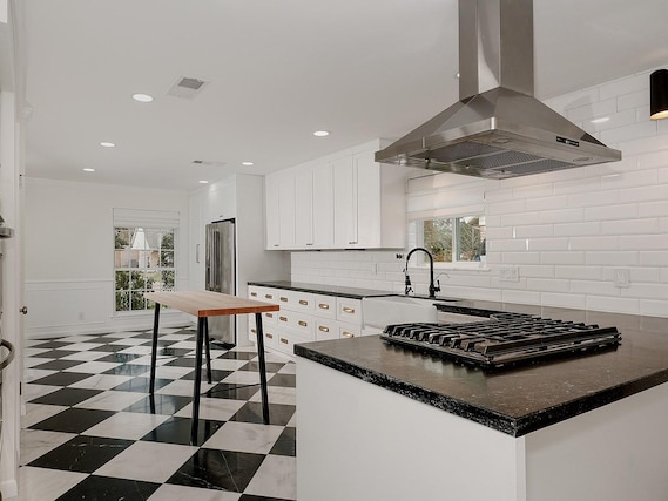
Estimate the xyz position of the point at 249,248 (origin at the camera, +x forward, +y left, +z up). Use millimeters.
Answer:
(5765, 1107, 31)

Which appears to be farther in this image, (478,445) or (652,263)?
(652,263)

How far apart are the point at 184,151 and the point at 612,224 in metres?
3.79

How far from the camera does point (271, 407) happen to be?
3.36 metres

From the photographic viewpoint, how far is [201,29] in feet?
6.89

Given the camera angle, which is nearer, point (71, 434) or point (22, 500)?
point (22, 500)

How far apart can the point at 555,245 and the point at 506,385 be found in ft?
7.05

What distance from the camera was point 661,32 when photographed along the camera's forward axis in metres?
2.17

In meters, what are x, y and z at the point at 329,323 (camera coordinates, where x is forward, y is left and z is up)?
(4.23, 0.05, -0.69)

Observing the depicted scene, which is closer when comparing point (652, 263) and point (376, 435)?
point (376, 435)

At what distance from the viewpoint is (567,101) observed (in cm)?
296

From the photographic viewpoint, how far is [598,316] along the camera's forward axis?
8.26 feet

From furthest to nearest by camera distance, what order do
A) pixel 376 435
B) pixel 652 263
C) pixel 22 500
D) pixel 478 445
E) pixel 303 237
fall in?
pixel 303 237 > pixel 652 263 > pixel 22 500 > pixel 376 435 > pixel 478 445

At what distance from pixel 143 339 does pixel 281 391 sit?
10.2 ft

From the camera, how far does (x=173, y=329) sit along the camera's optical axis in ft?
22.4

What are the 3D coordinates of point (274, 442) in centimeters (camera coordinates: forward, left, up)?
(276, 38, -120)

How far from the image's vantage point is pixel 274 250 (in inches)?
233

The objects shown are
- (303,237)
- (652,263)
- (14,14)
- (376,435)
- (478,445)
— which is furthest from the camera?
(303,237)

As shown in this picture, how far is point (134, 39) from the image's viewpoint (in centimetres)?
217

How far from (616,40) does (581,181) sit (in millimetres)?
881

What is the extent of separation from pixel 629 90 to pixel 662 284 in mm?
1141

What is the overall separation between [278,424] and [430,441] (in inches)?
84.2

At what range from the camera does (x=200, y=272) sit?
6.95 metres
